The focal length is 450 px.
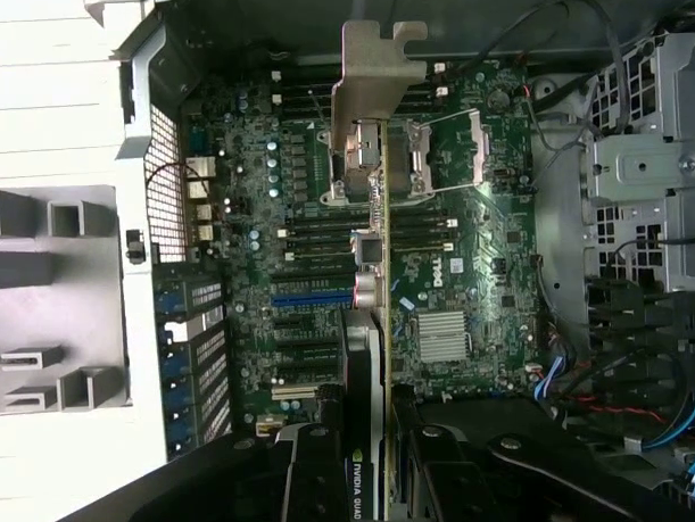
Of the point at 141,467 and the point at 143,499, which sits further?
the point at 141,467

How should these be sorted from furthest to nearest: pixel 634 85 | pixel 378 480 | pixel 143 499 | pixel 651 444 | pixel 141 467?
pixel 634 85
pixel 651 444
pixel 141 467
pixel 378 480
pixel 143 499

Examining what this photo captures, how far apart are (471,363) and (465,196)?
0.503 feet

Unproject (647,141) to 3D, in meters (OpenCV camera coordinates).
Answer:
(0.226, -0.090, 0.337)

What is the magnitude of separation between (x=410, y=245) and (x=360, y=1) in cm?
19.7

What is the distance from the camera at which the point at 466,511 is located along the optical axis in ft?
0.253

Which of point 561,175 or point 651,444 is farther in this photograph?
point 561,175

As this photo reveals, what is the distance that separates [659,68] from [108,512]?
432 mm

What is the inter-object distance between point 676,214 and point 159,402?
0.386 meters

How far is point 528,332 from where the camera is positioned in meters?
0.414

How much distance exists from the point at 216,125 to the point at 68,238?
0.175 m

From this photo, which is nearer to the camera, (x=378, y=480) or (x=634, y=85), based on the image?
(x=378, y=480)

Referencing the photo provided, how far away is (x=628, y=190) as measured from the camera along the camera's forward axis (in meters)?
0.335

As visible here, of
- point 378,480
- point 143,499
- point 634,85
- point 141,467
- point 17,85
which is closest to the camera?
point 143,499

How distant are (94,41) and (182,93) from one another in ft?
0.510

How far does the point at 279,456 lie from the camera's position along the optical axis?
102mm

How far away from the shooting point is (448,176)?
0.408m

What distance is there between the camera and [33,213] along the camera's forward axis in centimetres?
40.7

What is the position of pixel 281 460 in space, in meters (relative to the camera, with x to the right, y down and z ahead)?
(-0.015, 0.046, 0.102)

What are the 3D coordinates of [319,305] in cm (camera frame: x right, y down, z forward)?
(-2.6, 4.0, 40.4)

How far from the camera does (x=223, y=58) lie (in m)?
0.376

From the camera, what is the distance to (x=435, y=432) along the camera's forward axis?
0.361ft

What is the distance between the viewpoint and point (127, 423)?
42.1 centimetres
